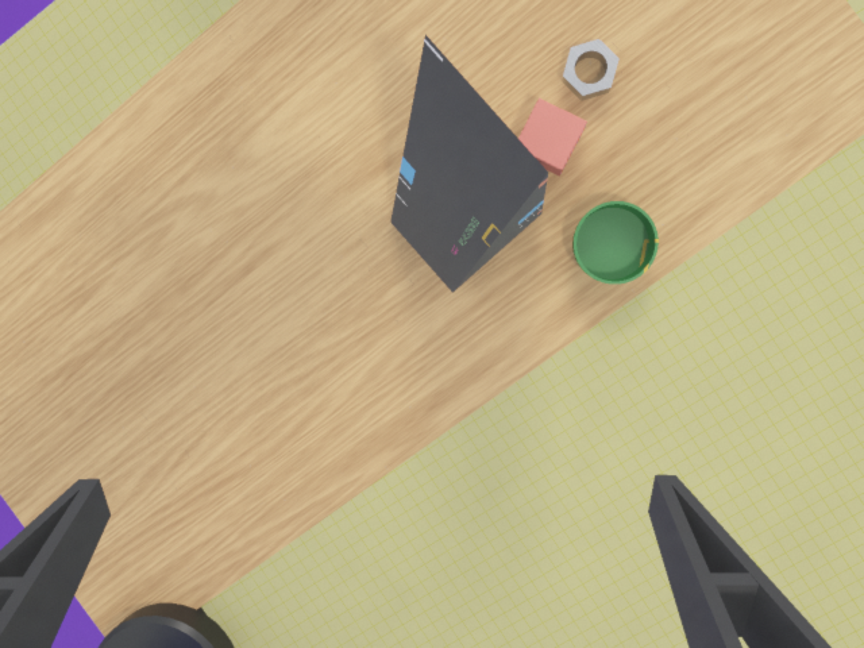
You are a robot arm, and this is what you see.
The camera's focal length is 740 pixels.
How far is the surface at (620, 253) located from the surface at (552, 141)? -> 0.071 m
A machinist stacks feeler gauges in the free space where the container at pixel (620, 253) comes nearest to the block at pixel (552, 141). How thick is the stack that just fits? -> 0.025 m
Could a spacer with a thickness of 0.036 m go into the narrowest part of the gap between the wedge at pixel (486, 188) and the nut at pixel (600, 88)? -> yes
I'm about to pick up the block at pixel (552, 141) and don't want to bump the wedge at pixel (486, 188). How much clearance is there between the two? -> 0.011 m
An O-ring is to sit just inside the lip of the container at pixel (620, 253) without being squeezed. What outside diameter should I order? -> 0.039 m
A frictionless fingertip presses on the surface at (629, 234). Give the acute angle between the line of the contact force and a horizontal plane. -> 90°
